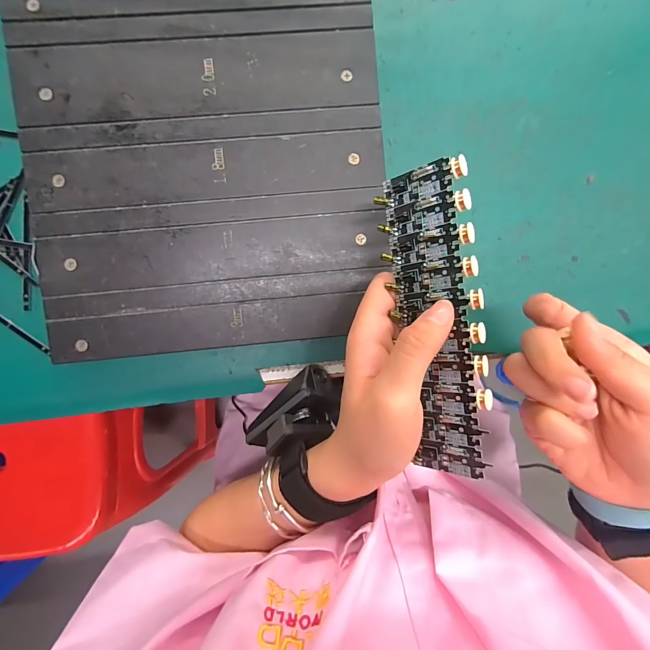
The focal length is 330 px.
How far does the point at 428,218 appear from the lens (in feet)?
0.544

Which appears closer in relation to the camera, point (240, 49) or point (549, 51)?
point (240, 49)

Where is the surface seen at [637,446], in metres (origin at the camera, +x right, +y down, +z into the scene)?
(0.151, 0.058, 0.159)

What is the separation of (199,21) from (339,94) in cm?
9.8

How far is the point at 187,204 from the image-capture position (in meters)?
0.211

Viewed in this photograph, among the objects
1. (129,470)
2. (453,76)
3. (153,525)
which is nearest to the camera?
(453,76)

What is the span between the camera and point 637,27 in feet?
0.770

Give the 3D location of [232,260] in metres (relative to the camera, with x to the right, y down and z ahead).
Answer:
(-0.061, -0.043, 0.215)

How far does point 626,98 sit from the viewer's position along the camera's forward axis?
0.236 meters

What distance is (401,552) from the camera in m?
0.198

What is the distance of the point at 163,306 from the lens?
213mm

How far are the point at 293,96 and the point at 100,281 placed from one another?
0.566 ft

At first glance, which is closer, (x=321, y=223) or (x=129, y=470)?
(x=321, y=223)

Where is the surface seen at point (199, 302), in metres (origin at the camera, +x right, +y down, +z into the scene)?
(-0.083, -0.015, 0.215)

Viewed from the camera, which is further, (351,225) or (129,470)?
(129,470)

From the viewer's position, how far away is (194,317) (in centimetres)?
21.5

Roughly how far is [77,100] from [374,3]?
20.7cm

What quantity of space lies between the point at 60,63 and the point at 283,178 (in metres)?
0.153

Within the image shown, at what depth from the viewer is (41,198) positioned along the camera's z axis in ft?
0.673

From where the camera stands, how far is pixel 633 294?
0.249m

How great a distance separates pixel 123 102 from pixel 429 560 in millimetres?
337

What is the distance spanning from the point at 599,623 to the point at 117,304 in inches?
12.72

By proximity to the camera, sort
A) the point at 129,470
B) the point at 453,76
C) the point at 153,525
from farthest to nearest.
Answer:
the point at 129,470, the point at 153,525, the point at 453,76
